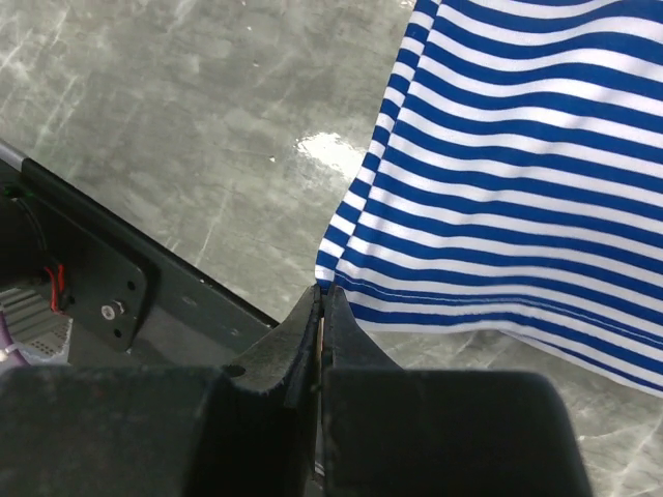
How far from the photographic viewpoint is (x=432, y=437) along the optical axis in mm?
30

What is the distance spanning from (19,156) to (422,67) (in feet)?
0.85

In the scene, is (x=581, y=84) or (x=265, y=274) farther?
(x=265, y=274)

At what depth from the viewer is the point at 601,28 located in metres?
0.14

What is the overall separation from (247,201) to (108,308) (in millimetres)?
123

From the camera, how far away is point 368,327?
0.20 meters

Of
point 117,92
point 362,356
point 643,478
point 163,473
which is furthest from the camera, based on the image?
point 117,92

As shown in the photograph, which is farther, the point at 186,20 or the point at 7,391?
the point at 186,20

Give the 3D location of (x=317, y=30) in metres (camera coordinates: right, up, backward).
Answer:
(-0.010, 0.094, -0.176)

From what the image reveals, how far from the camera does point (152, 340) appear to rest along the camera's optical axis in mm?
261

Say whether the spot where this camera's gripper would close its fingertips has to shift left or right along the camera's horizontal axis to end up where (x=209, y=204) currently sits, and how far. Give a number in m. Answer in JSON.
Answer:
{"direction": "left", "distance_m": 0.065}

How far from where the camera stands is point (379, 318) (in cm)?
19.6

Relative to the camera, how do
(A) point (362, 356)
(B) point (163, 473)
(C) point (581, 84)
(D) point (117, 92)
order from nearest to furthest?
(B) point (163, 473) → (A) point (362, 356) → (C) point (581, 84) → (D) point (117, 92)

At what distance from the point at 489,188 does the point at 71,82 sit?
0.23 m

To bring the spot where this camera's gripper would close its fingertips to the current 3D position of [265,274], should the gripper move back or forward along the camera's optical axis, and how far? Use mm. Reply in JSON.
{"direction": "forward", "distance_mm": 72}

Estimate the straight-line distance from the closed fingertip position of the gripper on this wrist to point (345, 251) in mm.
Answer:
46

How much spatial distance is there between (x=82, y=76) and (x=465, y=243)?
225 millimetres

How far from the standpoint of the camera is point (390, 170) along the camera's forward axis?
17.6 cm

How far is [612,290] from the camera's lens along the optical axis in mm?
161

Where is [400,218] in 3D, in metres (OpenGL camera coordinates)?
(0.027, 0.012, -0.179)

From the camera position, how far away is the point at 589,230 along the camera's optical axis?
15.7 cm

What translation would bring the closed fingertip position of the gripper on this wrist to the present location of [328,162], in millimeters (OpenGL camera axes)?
(0, 58, -42)

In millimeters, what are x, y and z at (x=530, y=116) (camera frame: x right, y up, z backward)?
(72, 49, -153)

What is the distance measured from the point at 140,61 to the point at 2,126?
12.3 centimetres

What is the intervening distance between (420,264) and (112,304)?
19.4 centimetres

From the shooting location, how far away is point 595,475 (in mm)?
191

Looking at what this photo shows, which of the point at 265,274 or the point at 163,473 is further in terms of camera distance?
the point at 265,274
